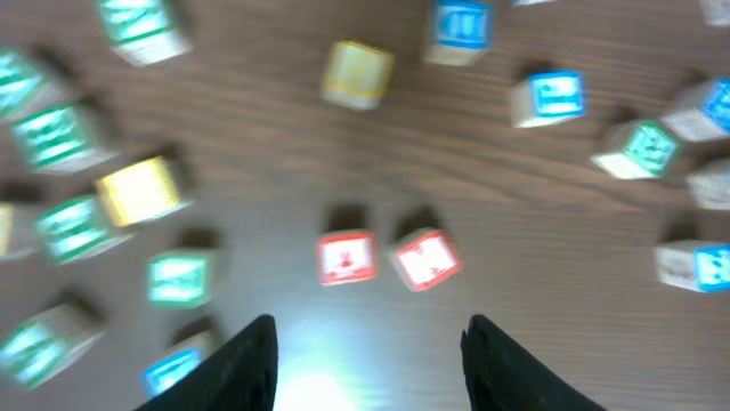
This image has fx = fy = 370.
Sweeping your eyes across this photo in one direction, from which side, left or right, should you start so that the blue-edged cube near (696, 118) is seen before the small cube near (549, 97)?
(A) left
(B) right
B

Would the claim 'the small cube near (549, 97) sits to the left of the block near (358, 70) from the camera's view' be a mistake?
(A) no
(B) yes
B

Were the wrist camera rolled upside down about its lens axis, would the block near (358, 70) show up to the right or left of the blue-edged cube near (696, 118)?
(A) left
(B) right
B

